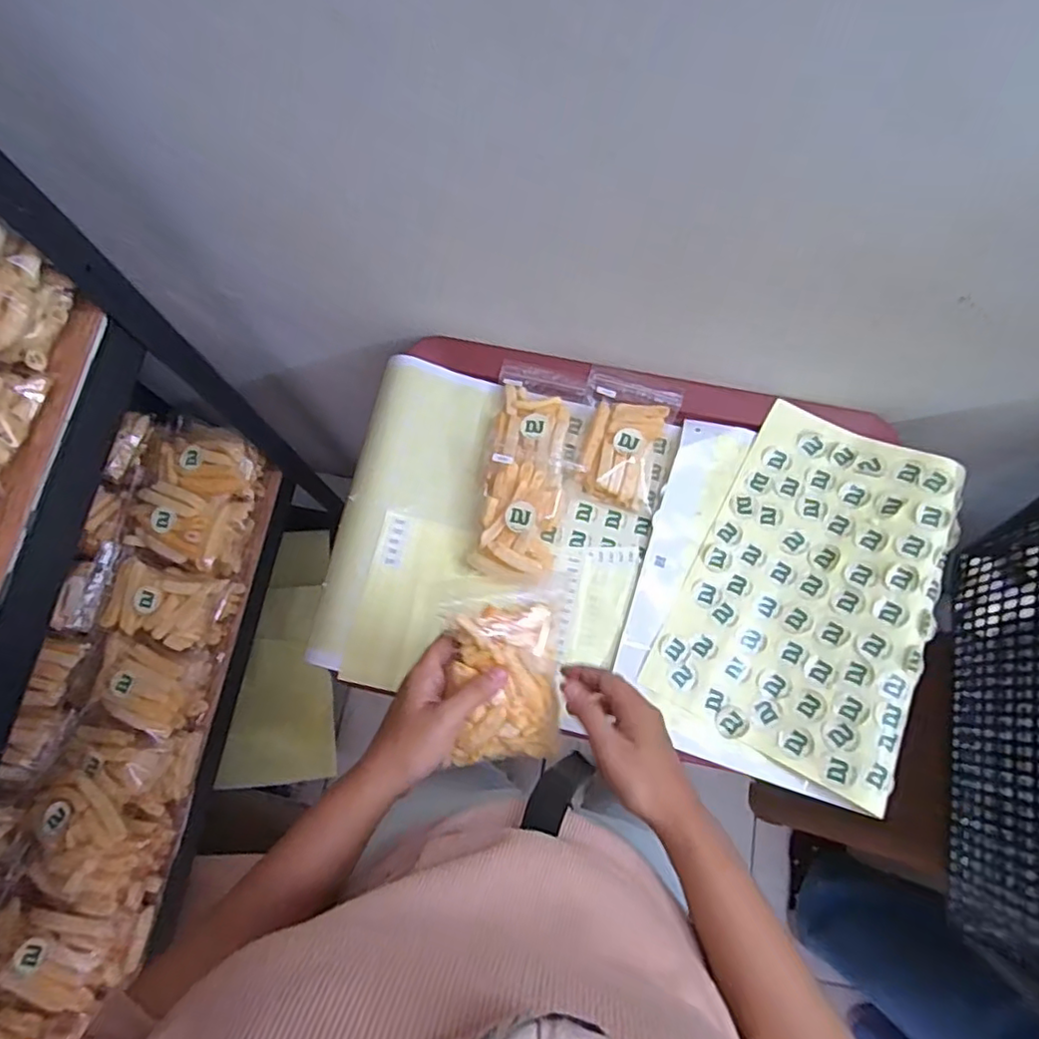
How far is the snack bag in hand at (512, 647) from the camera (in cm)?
43.9
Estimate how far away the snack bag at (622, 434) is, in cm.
62.2
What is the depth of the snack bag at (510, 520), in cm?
58.9
